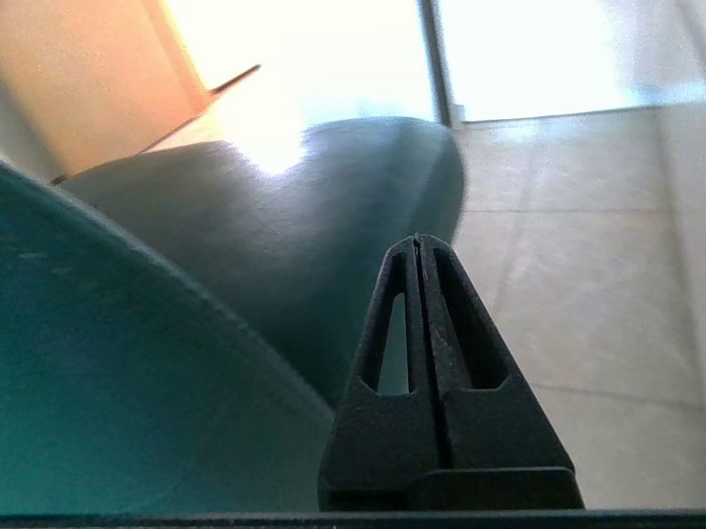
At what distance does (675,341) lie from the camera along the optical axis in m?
0.815

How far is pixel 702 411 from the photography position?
711mm

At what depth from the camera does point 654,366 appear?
2.600ft

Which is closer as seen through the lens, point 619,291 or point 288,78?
point 619,291

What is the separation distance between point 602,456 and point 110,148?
2.591 metres

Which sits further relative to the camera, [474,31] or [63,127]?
[63,127]

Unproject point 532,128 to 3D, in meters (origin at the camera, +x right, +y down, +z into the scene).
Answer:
(0.605, -0.457, 1.542)

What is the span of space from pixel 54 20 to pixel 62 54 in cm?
14.3

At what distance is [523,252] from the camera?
1125 mm

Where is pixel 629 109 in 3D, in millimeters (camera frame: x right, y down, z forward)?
(884, -494, 1442)

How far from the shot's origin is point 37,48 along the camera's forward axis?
217.5cm

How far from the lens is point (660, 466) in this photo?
671 millimetres

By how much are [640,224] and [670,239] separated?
0.075m

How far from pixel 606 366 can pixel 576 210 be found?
509 mm

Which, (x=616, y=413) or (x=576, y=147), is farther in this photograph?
(x=576, y=147)

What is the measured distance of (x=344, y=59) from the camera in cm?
184.0

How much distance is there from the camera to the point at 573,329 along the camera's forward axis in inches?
35.60

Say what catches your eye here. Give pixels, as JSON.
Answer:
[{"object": "teal stool", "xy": [54, 331]}]
